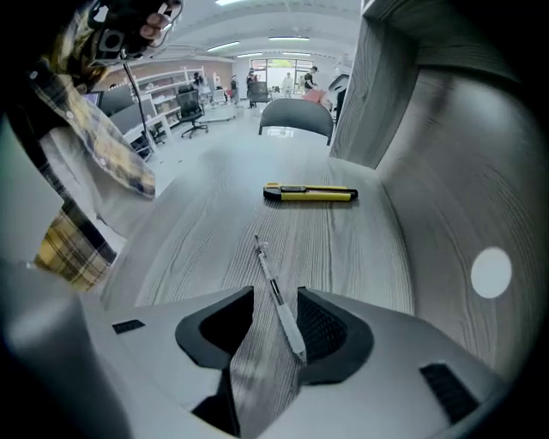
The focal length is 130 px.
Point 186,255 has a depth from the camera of 148 millimeters.
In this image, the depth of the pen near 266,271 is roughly 145 millimeters.
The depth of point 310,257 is 158 millimeters.
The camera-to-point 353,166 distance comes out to 294 millimeters.
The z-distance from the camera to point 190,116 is 1889 millimeters.
